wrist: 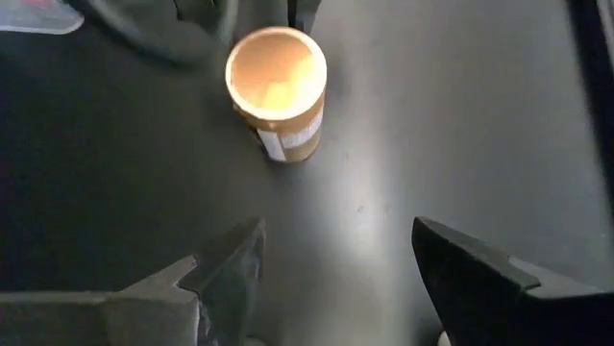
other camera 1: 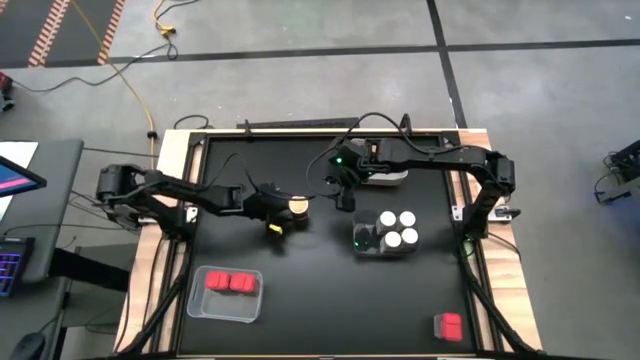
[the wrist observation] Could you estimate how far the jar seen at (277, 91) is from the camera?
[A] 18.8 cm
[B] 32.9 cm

[A] 18.8 cm

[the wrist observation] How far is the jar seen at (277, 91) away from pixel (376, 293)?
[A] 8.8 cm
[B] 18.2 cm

[B] 18.2 cm

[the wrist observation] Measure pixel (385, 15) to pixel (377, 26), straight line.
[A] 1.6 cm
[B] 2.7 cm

[A] 1.6 cm

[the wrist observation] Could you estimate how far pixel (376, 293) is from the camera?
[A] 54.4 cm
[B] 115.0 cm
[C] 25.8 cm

[C] 25.8 cm

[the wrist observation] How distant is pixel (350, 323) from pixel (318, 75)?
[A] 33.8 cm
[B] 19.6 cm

[B] 19.6 cm

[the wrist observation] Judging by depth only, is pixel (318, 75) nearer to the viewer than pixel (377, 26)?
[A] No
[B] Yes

[B] Yes

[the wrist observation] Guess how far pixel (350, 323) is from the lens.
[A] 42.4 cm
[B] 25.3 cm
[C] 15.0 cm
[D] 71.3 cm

[B] 25.3 cm

